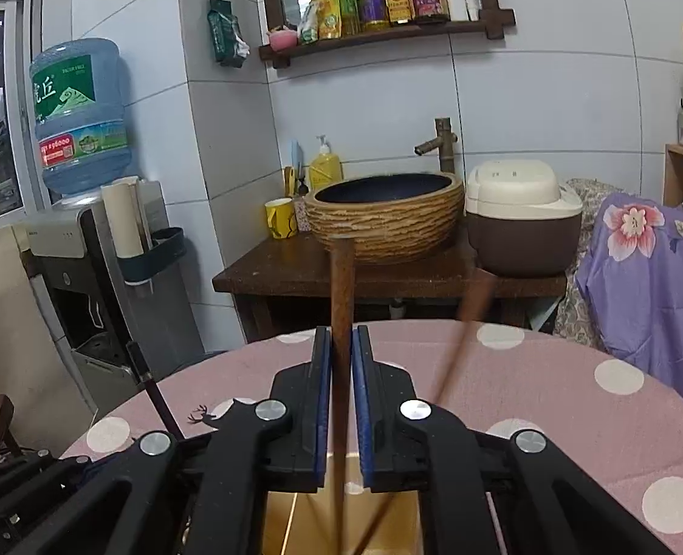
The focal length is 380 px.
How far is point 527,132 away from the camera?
36.76 inches

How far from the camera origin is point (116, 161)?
2.583 feet

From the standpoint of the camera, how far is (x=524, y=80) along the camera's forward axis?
0.87 meters

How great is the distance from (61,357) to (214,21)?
42.20 inches

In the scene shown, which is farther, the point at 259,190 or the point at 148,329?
the point at 259,190

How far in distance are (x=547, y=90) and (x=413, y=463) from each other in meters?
1.13

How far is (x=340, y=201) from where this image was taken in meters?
0.99

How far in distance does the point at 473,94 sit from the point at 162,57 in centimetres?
86.1

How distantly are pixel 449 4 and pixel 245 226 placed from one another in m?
0.85

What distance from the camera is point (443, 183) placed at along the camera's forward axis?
892 millimetres

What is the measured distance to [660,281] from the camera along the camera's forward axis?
511 millimetres

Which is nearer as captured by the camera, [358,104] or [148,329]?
[148,329]

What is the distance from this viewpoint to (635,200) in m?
0.59

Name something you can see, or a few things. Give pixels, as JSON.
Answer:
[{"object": "upright reddish-brown chopstick", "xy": [341, 282]}]

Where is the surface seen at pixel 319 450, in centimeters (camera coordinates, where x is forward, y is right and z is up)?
(7.5, -0.5, -3.8)

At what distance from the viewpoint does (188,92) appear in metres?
0.76

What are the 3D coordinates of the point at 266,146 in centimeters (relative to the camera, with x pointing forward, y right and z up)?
(111.0, -23.8, 41.0)
